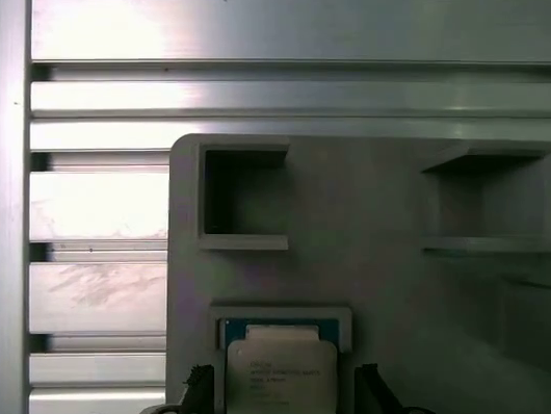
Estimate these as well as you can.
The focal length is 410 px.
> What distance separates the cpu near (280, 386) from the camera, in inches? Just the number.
6.2
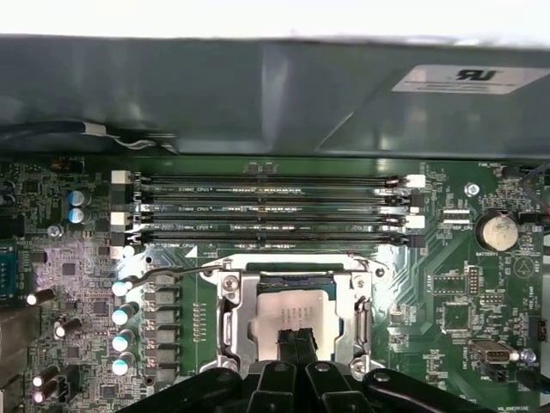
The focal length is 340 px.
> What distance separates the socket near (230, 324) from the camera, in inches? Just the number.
7.0
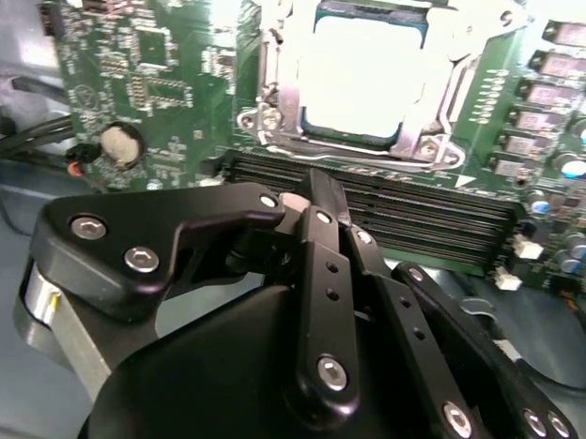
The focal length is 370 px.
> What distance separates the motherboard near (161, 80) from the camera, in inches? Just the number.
6.8
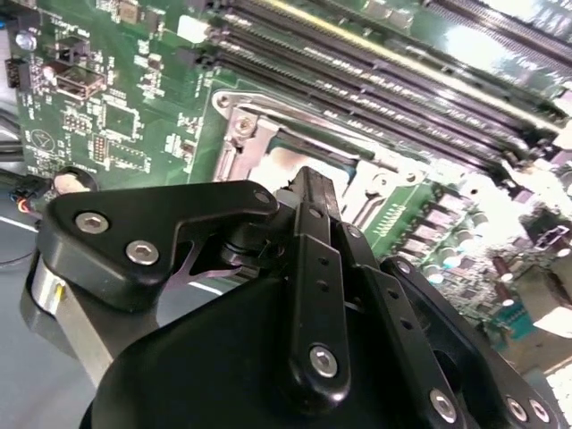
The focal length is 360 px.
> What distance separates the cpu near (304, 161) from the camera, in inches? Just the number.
6.5
